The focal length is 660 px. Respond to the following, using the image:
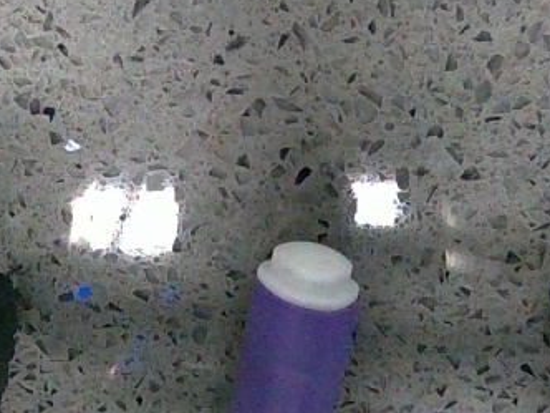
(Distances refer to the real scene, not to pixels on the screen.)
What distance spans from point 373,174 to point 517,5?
3.1 centimetres

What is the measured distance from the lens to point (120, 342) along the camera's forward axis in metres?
0.102

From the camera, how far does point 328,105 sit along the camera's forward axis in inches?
3.77

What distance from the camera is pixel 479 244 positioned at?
10.1cm

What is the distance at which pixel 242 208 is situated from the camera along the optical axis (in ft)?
0.322

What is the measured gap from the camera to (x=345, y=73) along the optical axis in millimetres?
95

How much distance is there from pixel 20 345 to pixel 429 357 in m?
0.063

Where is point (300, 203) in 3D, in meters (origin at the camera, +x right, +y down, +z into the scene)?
(0.004, -0.001, 0.099)

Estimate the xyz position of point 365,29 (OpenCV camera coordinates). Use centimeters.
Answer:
(1.3, -2.5, 9.4)

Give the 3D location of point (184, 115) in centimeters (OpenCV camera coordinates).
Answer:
(-1.3, -1.3, 9.5)

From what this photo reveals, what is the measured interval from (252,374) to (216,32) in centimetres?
4.9

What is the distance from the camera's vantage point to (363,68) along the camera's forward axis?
0.311 feet

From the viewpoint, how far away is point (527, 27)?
95 millimetres

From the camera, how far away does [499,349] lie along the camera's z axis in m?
0.105

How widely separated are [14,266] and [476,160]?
0.232 feet

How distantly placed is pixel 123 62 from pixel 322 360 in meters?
0.050

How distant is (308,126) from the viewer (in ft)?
0.316
